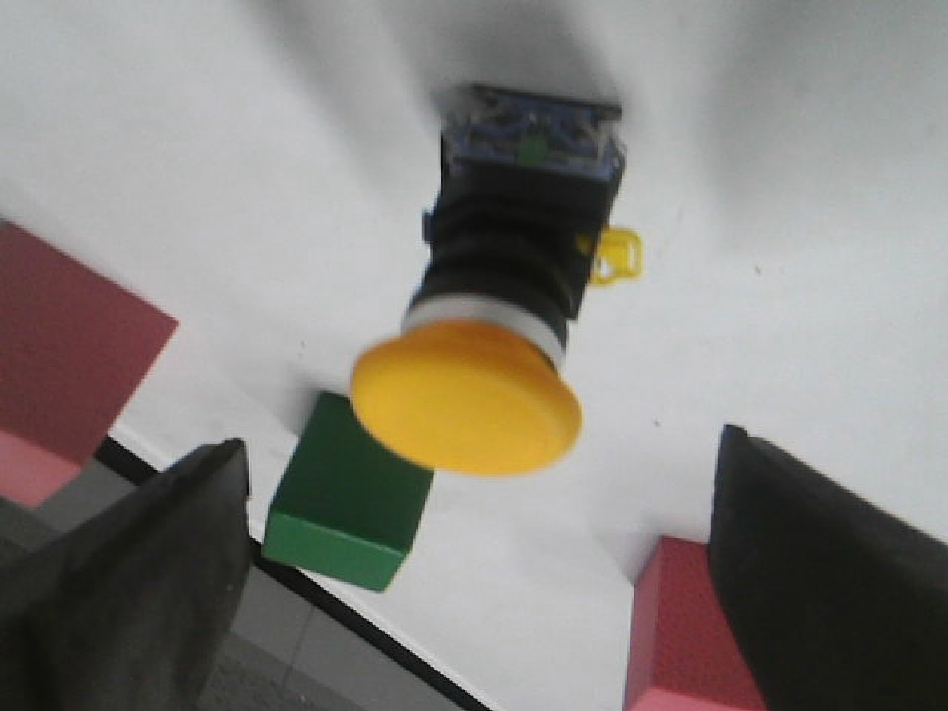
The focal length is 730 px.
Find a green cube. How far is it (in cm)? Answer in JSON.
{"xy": [347, 507], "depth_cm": 24.0}
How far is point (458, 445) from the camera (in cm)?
11.2
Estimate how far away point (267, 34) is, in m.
0.152
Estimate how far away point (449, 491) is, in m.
0.305
